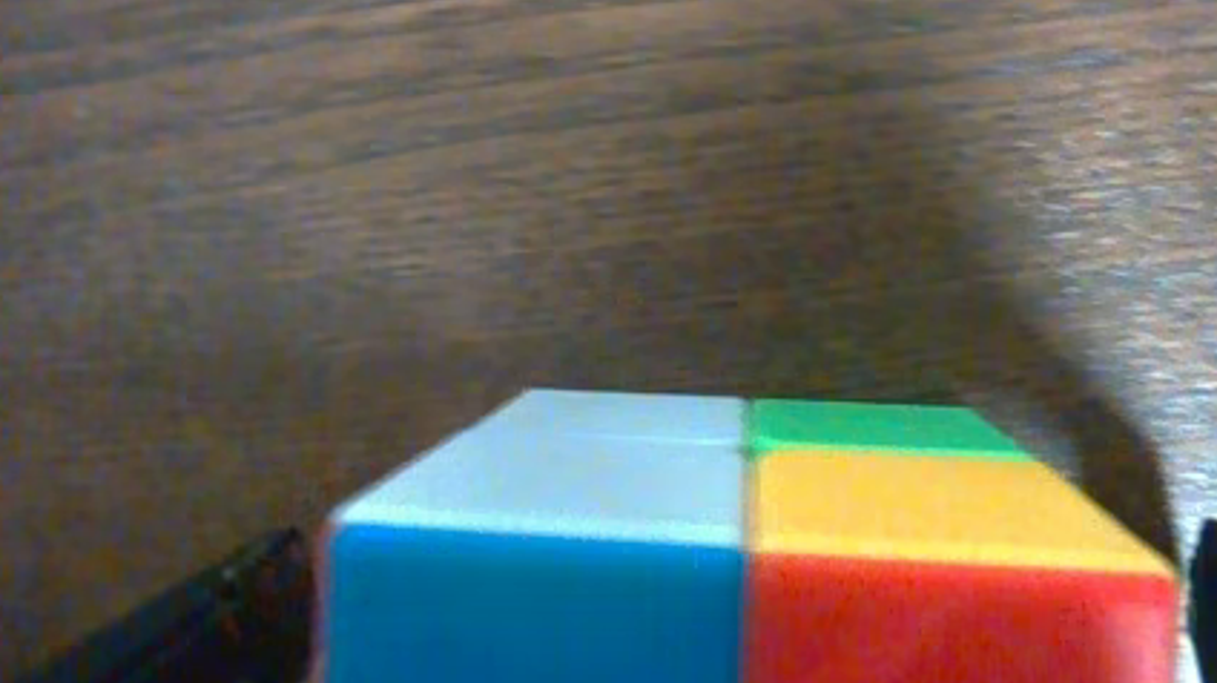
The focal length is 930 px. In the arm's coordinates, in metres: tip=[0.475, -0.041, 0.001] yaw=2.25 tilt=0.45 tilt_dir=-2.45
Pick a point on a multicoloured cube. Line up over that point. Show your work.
Multicoloured cube: pixel (658, 575)
Going straight down, the gripper lands at: (728, 557)
Gap right in the picture ≈ -0.003 m
Gap up in the picture ≈ 0.015 m
Picture right, in the arm's axes = (cos(yaw), sin(yaw)) = (cos(2.25), sin(2.25)) = (-0.628, 0.778)
Picture up, in the arm's axes = (-sin(yaw), cos(yaw)) = (-0.778, -0.628)
Move = gap right × picture right + gap up × picture up = -0.003 × (-0.628, 0.778) + 0.015 × (-0.778, -0.628) = (-0.010, -0.012) m
Goal = tip + move = (0.475, -0.041) + (-0.010, -0.012) = (0.465, -0.053) m
Length of the move = √((-0.010)² + (-0.012)²) = 0.016 m
Lined up already (within 0.02 m)? 0.016 < 0.02, so yes
